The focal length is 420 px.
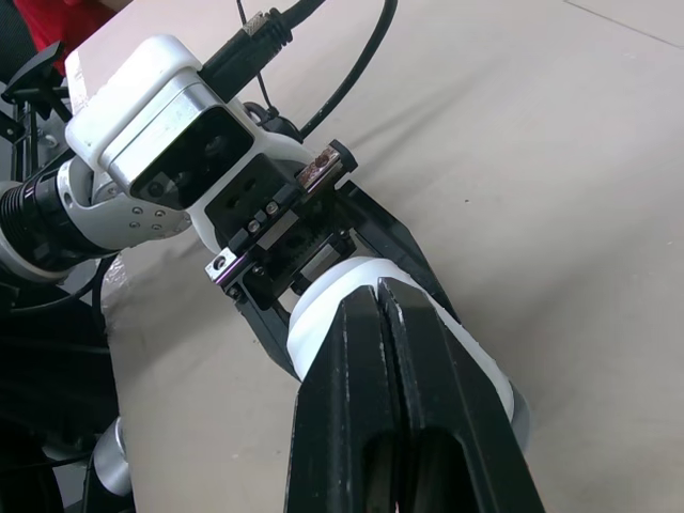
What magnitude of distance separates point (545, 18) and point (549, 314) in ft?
0.652

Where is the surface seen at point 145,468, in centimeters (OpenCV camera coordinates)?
(-11.3, 12.0, 23.6)

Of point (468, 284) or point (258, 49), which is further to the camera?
point (468, 284)

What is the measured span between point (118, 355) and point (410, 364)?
0.278 metres

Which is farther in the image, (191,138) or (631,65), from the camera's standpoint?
(631,65)

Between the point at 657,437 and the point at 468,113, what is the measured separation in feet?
0.613

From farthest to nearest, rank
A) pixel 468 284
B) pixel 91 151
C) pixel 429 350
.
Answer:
pixel 468 284 > pixel 91 151 > pixel 429 350

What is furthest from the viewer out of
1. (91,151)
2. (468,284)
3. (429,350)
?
(468,284)

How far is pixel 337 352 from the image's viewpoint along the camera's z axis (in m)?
0.068

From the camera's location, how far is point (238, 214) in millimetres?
155

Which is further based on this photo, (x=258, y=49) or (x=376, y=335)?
(x=258, y=49)

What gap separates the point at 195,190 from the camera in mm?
143

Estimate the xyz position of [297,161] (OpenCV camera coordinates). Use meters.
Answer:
(-0.020, -0.039, 0.172)

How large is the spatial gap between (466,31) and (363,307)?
27.5 centimetres

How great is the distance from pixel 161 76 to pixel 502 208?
165mm

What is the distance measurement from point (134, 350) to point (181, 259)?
2.68 inches

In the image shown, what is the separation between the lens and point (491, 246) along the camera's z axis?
0.206 metres

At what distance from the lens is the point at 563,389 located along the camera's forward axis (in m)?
0.164

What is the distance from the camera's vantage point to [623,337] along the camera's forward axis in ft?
0.540

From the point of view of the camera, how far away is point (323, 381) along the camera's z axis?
6.4 cm

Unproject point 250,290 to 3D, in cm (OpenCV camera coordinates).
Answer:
(-3.4, 1.2, 15.0)

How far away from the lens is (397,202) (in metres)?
0.240

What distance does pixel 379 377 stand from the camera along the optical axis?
0.206ft
